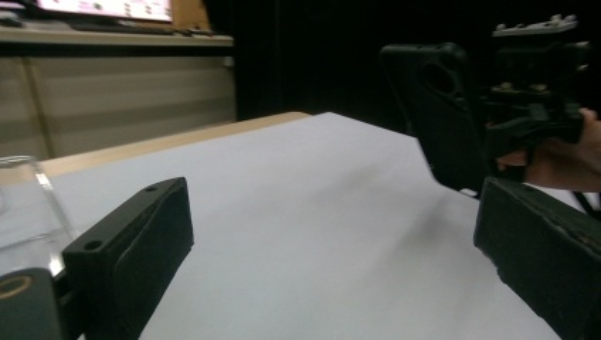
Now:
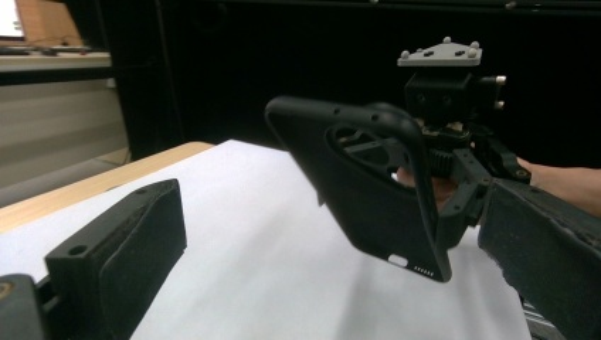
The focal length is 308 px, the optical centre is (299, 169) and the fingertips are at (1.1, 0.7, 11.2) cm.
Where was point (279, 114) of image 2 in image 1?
[389, 53]
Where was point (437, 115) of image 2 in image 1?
[521, 77]
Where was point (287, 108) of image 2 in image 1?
[393, 50]
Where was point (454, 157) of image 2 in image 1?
[528, 109]
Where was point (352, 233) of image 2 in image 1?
[433, 167]
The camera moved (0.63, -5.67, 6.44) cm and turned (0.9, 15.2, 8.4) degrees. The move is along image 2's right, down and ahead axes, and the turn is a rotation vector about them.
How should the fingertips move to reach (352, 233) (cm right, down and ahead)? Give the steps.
In image 1: (433, 167)
Lens distortion: small
Without the rotation = (433, 167) rotated by (-0.9, -15.2, -8.4) degrees = (343, 159)
Shift in y = 159 - 233 = -74 px
Pixels from centre = 159 - 169 = -10 px
Depth = (focal length × move down - pixels from centre × move ahead) / shift = (308 × (-5.67) - (-10) × 6.44) / (-74) = (-1746.36 - (-64.4)) / (-74) = -1681.96 / (-74) = 22.7 cm
Right of the camera = (x - centre x) × depth / focal length = (352 - 299) × 22.7 / 308 = 3.9 cm
Down from the camera = (y - centre y) × depth / focal length = (233 - 169) × 22.7 / 308 = 4.7 cm
From the fingertips = (right, down, depth) - fingertips = (3.9, 4.7, 22.7) - (1.1, 0.7, 11.2) = (2.8, 4.0, 11.5) cm
Is that point where the fingertips would close? no
